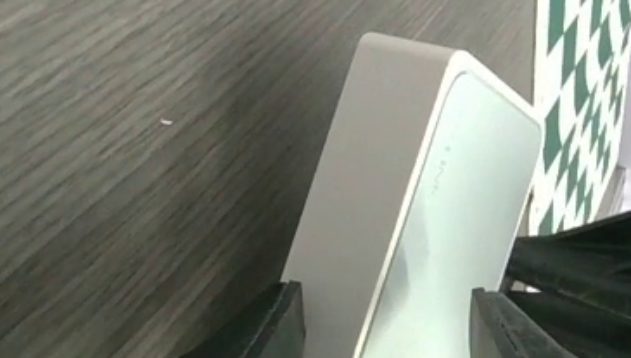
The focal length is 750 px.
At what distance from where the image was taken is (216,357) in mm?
102

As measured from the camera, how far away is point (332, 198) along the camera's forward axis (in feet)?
0.484

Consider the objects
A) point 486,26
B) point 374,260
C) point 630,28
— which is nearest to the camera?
point 374,260

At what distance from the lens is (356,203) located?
145 mm

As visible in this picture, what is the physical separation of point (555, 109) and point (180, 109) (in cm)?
33.1

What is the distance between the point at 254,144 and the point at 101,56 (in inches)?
1.97

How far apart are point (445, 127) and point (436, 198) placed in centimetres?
1.6

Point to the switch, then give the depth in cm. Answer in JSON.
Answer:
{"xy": [408, 270], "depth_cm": 15.1}

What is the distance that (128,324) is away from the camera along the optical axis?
144mm

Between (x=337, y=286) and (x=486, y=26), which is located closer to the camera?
(x=337, y=286)

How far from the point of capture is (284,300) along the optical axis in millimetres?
130

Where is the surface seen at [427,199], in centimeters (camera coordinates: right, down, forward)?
(2.3, 0.4, 14.9)

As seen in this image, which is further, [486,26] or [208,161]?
[486,26]

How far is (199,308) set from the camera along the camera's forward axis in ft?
0.535

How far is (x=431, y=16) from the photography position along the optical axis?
0.805 feet

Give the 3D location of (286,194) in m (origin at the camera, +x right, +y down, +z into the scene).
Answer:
(-0.007, 0.004, 0.185)

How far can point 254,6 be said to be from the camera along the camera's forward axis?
16.1cm

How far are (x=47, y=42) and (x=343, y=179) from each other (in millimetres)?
58
